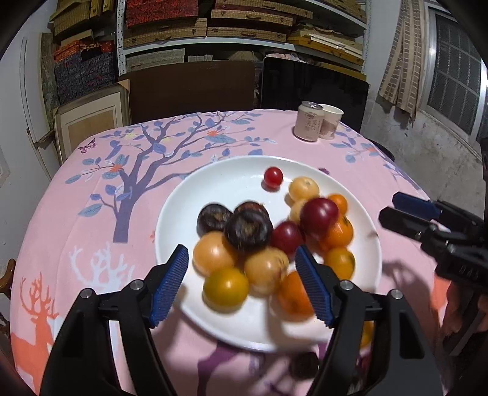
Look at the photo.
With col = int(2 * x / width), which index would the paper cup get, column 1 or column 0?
column 1
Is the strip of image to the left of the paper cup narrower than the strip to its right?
no
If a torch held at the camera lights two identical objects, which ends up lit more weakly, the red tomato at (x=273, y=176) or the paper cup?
the paper cup
